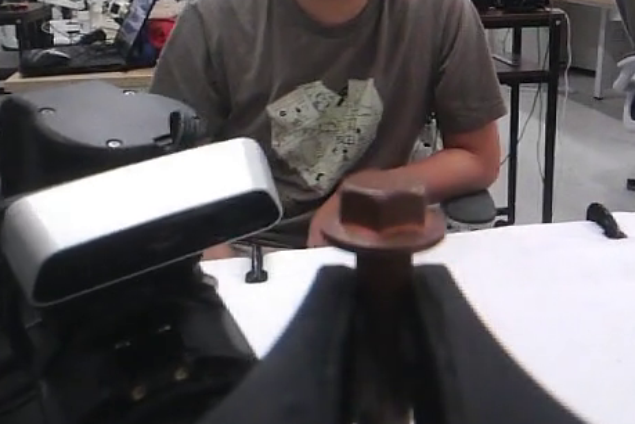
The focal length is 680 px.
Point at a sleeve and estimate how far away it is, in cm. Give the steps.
Location: (468, 100)
Edge pixels: (443, 10), (475, 129)
Size in pixels = sqrt((475 - 443)^2 + (129 - 10)^2) = 123 px
Physical size: about 15.5 cm
Distance = focal length * physical size / size in pixels = 680 * 15.5 / 123 = 85.7 cm
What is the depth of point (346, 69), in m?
0.803
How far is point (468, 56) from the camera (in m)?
0.836
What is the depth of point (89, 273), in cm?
18.5
